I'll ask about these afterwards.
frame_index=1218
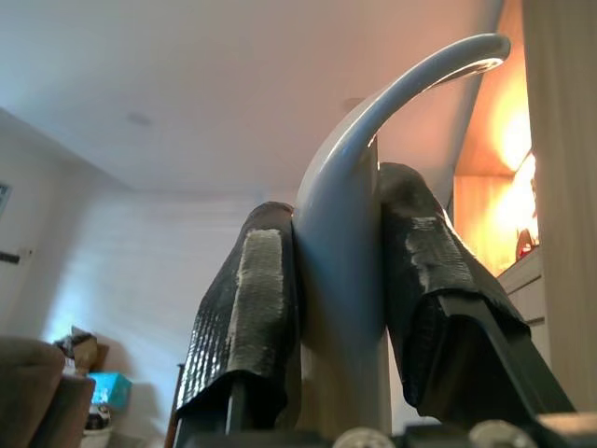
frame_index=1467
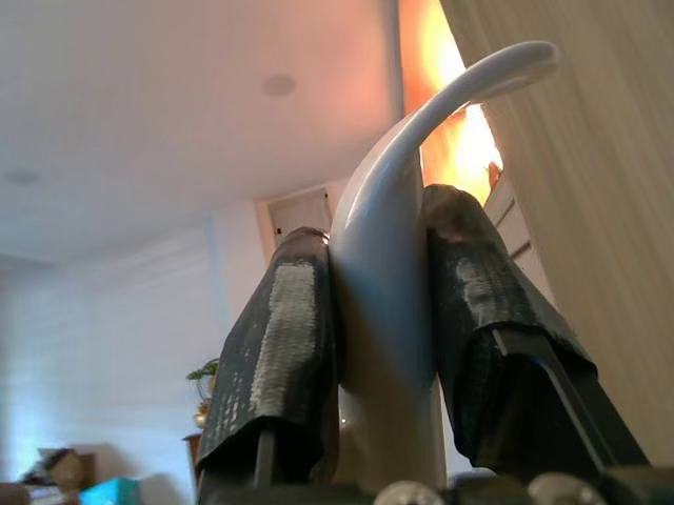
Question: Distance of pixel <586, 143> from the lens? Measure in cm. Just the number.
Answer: 80

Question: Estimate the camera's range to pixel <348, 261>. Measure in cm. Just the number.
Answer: 7

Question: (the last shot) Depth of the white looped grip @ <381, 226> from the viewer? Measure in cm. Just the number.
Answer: 7

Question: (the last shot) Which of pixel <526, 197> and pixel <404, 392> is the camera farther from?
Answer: pixel <526, 197>

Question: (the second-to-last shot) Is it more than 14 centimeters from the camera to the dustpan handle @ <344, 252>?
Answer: nope

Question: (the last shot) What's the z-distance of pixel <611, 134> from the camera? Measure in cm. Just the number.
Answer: 80

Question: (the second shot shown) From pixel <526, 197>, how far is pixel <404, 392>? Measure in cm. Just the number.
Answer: 81

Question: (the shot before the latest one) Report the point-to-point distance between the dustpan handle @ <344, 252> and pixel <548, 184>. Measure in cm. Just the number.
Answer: 91

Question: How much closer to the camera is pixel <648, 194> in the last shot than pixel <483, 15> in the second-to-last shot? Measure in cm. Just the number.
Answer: 48

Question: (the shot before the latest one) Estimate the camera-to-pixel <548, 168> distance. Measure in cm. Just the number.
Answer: 82

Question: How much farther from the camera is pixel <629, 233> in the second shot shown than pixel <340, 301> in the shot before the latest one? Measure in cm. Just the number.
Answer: 69

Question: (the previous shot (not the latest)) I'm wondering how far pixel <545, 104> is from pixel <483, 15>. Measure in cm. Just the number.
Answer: 57

